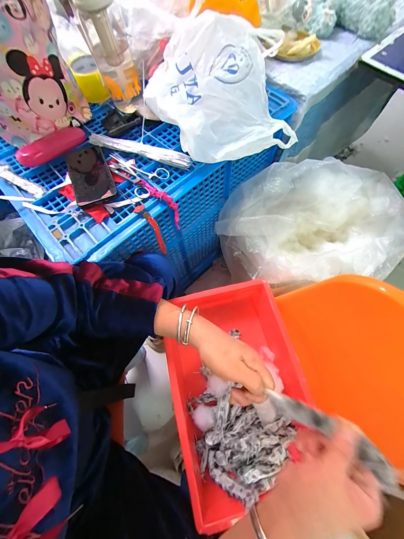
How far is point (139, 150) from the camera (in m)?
0.440
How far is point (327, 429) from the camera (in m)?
0.224
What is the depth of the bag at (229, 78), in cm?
40.4
